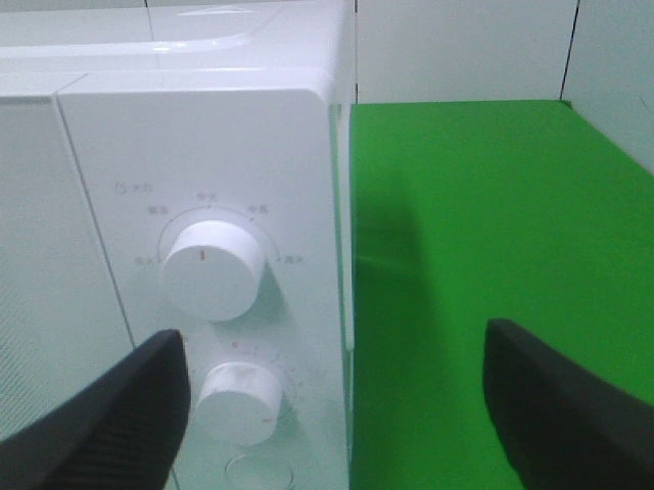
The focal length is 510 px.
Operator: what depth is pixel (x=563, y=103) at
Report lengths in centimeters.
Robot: 89 cm
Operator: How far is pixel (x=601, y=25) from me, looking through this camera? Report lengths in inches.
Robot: 30 in
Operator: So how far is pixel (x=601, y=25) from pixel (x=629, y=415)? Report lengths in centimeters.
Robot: 82 cm
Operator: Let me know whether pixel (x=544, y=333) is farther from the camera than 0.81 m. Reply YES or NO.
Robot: NO
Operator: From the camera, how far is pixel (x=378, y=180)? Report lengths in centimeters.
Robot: 66 cm
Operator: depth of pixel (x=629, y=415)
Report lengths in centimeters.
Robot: 9 cm
